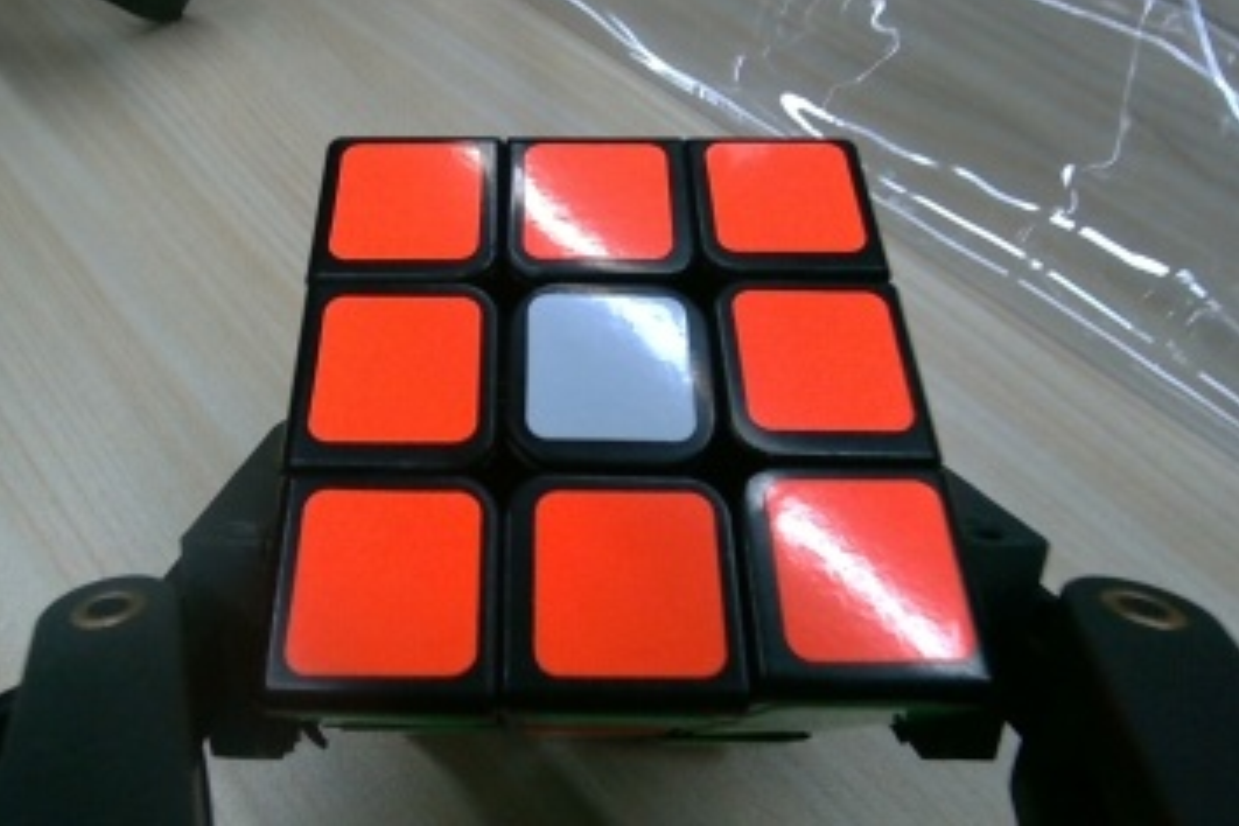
Input: Edge to edge, how wide is the cube? Answer in mm.
Output: 17 mm
Input: What is the distance between the camera and the cube? Answer in mm.
Output: 68 mm
